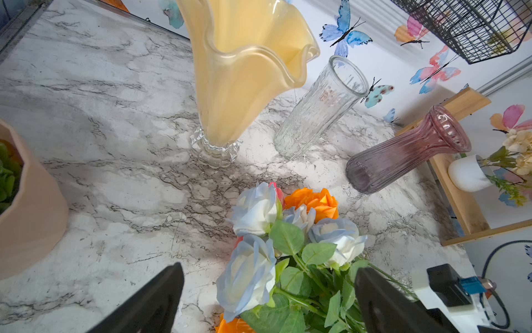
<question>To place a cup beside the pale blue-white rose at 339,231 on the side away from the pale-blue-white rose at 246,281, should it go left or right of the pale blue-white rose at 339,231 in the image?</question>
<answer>right</answer>
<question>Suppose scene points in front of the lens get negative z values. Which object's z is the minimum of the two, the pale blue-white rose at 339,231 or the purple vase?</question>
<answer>the purple vase</answer>
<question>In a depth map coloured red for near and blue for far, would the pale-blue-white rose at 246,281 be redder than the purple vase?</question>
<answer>yes</answer>
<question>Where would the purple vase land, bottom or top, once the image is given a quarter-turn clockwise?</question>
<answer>bottom</answer>
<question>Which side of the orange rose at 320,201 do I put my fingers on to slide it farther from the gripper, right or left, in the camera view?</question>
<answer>left</answer>
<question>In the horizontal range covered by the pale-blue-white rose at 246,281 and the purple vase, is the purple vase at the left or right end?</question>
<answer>right</answer>
